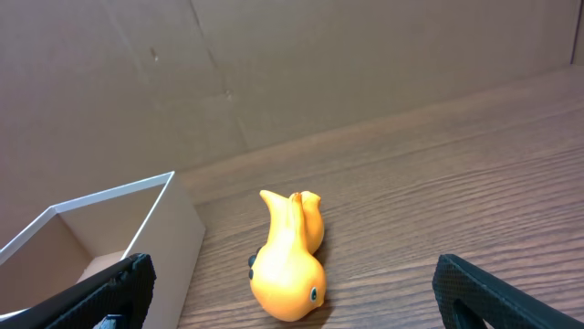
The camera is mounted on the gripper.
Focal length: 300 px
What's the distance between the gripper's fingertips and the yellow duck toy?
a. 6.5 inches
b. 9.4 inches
a
